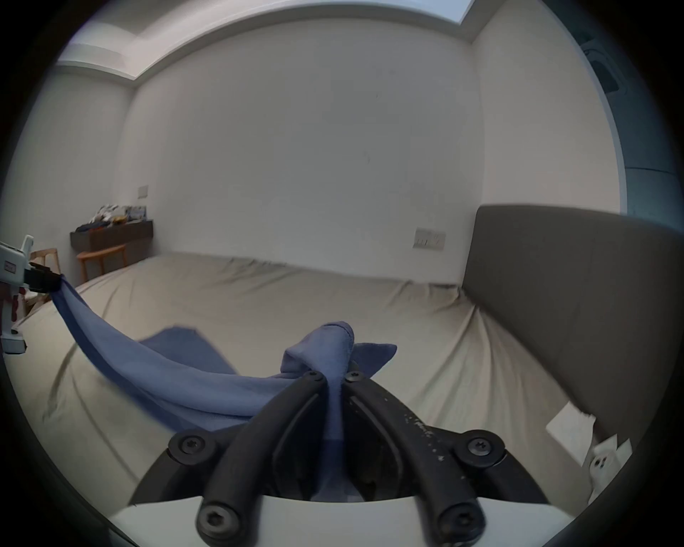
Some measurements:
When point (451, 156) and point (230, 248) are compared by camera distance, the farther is point (230, 248).
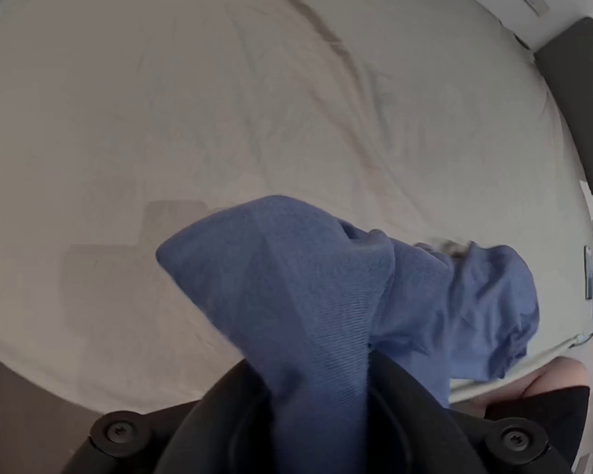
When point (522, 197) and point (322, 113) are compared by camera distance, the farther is point (522, 197).
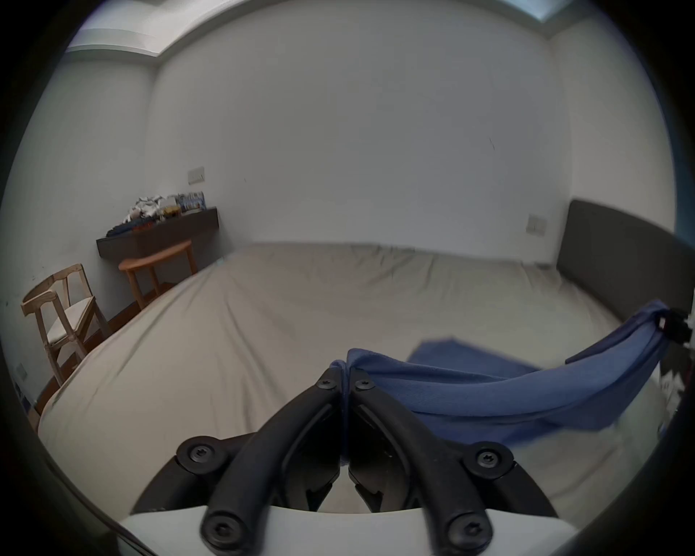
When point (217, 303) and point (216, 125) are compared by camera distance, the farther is point (216, 125).
